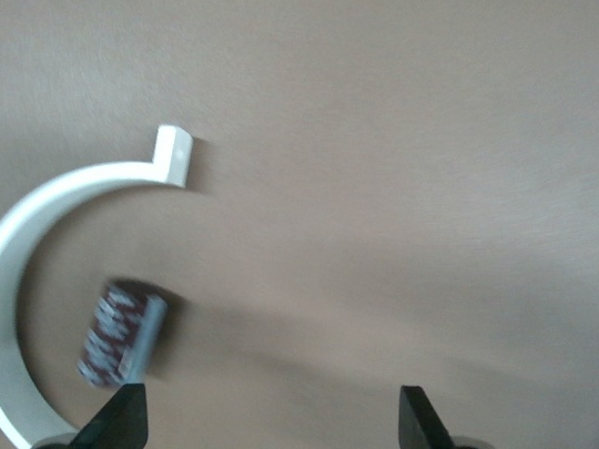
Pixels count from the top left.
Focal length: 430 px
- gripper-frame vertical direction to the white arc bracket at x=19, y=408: down
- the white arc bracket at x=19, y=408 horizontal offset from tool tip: 5 in to the left
